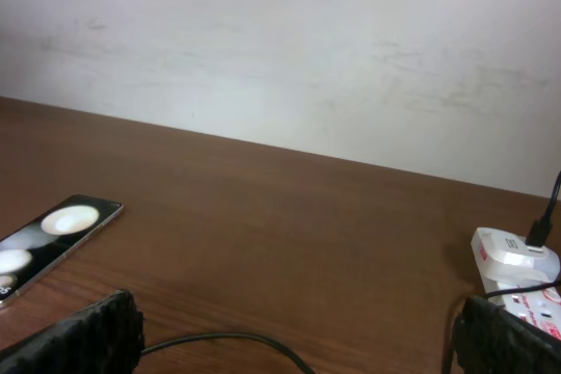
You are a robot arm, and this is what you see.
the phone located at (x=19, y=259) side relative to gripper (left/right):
Left
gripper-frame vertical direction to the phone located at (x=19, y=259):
Down
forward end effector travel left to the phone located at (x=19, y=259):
19.0 centimetres
